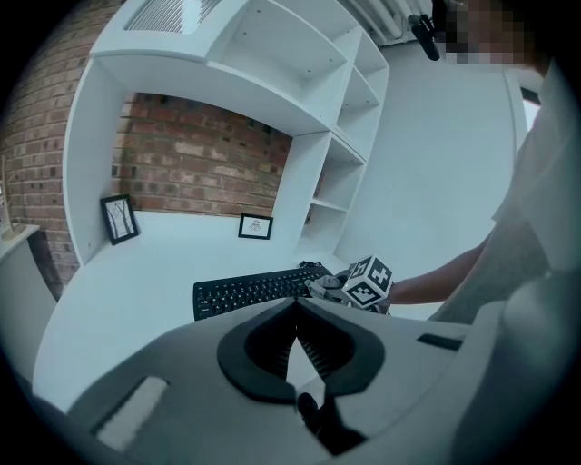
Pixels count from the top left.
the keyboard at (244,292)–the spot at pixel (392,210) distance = 73.7 cm.
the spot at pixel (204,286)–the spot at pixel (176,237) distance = 31.0 cm.
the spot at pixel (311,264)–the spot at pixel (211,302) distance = 37.8 cm.
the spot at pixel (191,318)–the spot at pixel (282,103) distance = 57.2 cm.
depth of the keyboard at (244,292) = 30.3 cm.
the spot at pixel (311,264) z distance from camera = 53.0 cm.
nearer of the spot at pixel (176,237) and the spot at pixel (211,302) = The spot at pixel (211,302).
